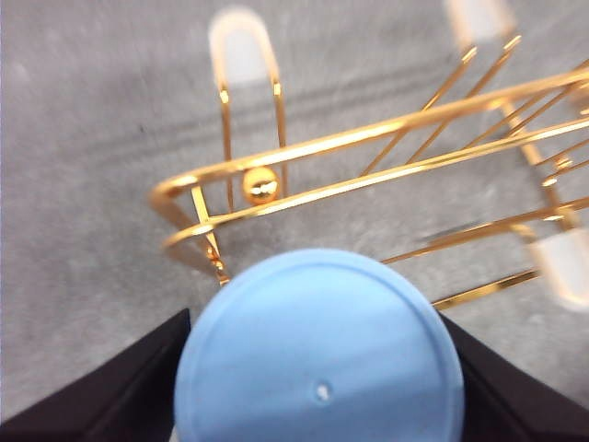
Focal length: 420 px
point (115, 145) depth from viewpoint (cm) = 27.2
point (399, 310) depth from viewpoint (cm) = 8.9
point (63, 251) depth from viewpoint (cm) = 25.6
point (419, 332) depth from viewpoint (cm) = 8.9
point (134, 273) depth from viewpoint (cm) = 25.7
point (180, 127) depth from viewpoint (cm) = 27.9
